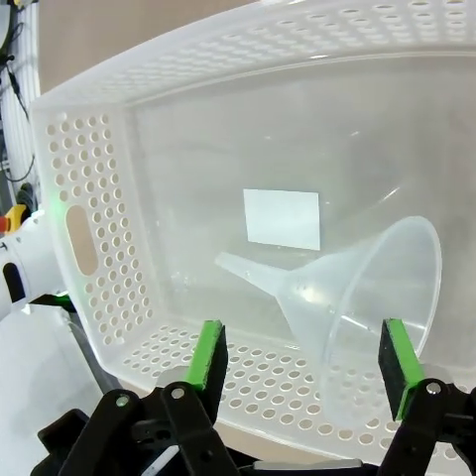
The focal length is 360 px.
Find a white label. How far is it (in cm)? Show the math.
Pixel: (282, 219)
Edge pixels: (280, 246), (283, 190)
Size in pixels = √((283 − 280)² + (246 − 190)²) = 56 px
Actual size ≈ 3.6 cm
Distance = focal length × actual size ÷ size in pixels = 360 × 3.6 ÷ 56 = 23.1 cm
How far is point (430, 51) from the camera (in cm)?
14.8
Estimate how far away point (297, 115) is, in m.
0.192
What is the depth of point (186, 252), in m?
0.269
